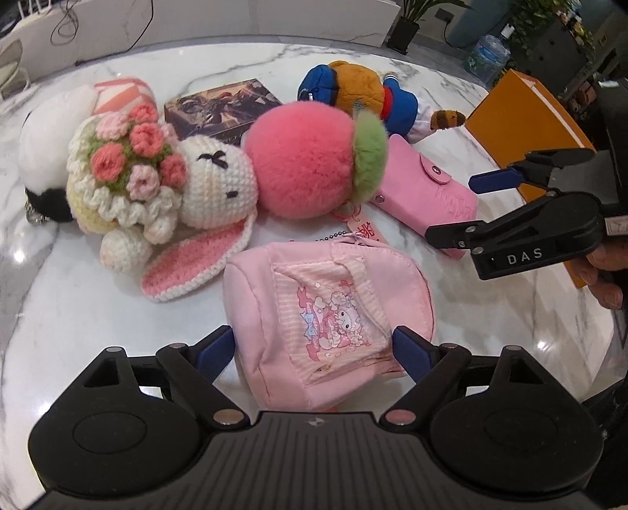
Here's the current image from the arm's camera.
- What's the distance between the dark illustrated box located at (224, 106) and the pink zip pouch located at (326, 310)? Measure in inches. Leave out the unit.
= 6.8
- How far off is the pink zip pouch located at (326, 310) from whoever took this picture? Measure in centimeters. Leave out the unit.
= 14.0
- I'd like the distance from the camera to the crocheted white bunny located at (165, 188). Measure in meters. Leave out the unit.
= 0.120
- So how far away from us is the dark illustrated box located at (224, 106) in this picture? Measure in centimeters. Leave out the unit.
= 19.8
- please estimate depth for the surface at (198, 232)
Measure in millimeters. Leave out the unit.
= 168
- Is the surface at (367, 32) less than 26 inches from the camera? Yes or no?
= No
